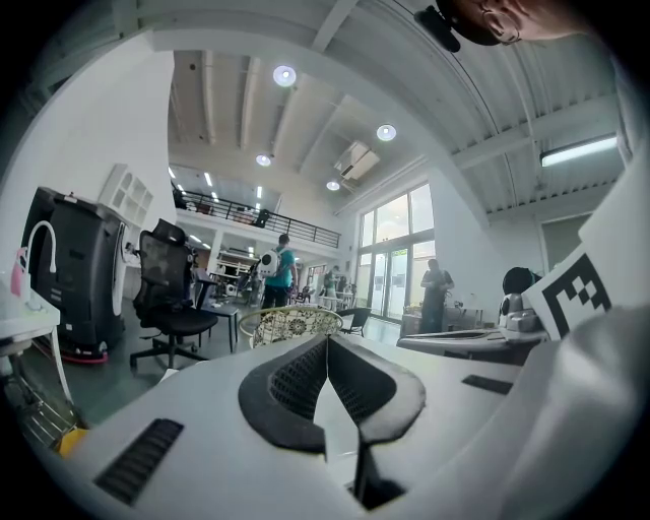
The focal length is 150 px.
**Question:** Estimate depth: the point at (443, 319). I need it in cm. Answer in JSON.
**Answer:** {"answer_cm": 234.3}

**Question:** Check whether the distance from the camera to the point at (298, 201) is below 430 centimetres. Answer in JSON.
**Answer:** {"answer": false}

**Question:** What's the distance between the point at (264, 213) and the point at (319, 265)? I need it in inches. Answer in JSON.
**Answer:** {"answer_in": 123.0}

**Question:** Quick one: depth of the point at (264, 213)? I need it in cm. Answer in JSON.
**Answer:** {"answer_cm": 546.1}

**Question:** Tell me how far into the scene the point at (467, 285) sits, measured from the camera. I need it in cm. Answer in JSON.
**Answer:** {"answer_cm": 237.3}

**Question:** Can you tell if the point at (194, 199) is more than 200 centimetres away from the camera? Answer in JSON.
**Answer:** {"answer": true}

